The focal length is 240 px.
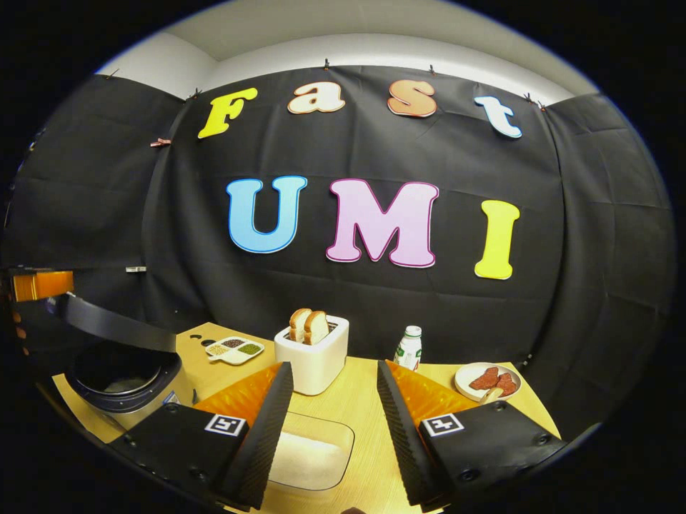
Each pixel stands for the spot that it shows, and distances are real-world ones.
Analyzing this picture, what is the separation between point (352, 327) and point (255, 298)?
0.368m

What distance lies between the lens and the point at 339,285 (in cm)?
73.4

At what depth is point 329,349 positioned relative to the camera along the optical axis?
18.44 inches

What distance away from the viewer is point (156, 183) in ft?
2.349

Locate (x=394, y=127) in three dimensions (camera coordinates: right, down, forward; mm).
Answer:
(187, -528, 687)

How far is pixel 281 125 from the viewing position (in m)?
0.748

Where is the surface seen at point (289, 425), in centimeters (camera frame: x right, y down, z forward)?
(-10.6, 38.6, 33.5)

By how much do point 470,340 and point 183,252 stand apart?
1.174m

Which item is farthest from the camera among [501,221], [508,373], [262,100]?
[262,100]

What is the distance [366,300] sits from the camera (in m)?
0.721

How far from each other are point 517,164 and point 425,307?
716 millimetres

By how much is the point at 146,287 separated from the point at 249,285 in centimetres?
54.9

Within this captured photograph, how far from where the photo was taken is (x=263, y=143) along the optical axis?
0.759 metres

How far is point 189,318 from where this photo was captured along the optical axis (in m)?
0.798

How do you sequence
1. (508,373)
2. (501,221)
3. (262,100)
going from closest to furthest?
(508,373), (501,221), (262,100)

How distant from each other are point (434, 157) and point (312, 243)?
53.8cm

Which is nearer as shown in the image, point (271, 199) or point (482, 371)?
point (482, 371)

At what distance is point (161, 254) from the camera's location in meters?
0.758

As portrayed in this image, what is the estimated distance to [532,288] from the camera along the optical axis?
24.88 inches

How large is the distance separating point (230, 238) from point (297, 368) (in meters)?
0.600

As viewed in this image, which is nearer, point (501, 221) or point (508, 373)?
point (508, 373)

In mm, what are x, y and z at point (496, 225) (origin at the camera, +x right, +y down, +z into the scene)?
(524, -125, 646)

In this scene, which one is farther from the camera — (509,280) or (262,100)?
(262,100)
